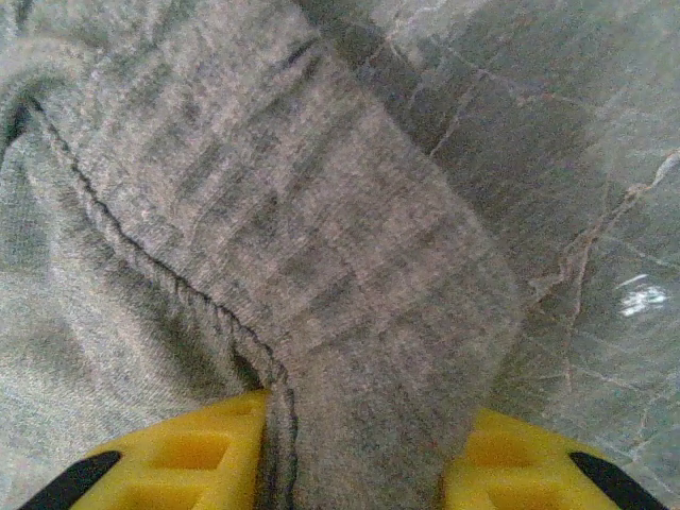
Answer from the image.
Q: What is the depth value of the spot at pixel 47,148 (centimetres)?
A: Roughly 10.0 centimetres from the viewpoint.
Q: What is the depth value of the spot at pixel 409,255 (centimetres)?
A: Roughly 7.3 centimetres from the viewpoint.
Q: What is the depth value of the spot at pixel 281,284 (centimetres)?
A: Roughly 8.2 centimetres from the viewpoint.
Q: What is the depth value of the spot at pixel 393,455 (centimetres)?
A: Roughly 6.8 centimetres from the viewpoint.
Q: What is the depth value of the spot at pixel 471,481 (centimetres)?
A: Roughly 5.7 centimetres from the viewpoint.
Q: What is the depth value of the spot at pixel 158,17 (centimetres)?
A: Roughly 8.1 centimetres from the viewpoint.
